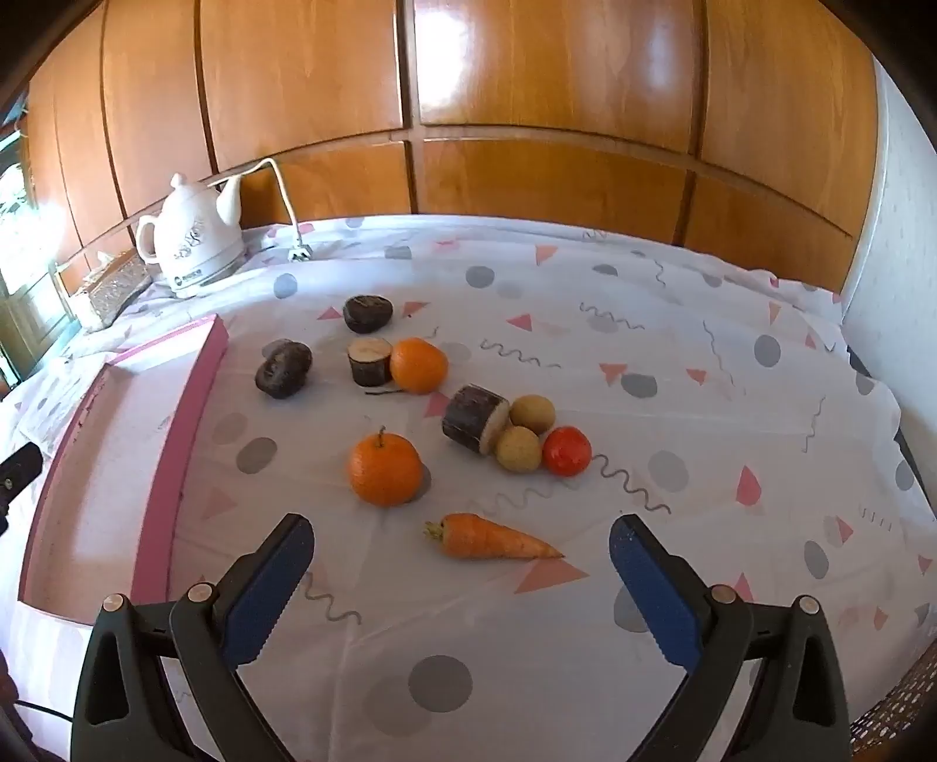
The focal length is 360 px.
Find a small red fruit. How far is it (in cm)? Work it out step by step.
Position in the image: (567, 451)
Endpoints: (567, 426), (567, 477)
Size in the image = 477 - 426 = 51 px
True size: about 2.7 cm
Distance from the camera = focal length * true size / size in the image = 360 * 2.7 / 51 = 19.1 cm
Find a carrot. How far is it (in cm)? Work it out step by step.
Position in the image: (467, 536)
Endpoints: (425, 534), (539, 539)
Size in the image = sqrt((539 - 425)^2 + (539 - 534)^2) = 114 px
True size: about 5.3 cm
Distance from the camera = focal length * true size / size in the image = 360 * 5.3 / 114 = 16.7 cm
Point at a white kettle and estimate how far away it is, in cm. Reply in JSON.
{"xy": [197, 213], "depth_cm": 35.0}
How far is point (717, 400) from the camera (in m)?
0.216
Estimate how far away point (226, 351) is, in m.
0.265
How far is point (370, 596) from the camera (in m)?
0.143
